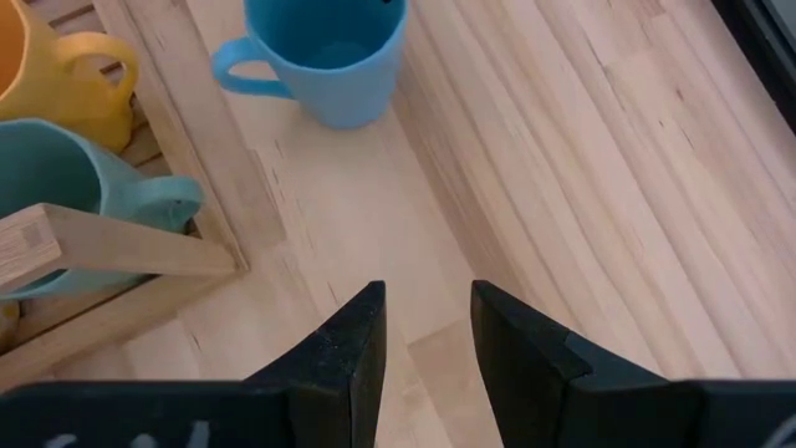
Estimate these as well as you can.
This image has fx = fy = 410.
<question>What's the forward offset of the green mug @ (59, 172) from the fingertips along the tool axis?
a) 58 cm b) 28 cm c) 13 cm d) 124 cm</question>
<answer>c</answer>
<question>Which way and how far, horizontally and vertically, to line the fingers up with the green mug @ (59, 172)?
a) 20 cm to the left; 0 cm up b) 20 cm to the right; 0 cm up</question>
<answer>a</answer>
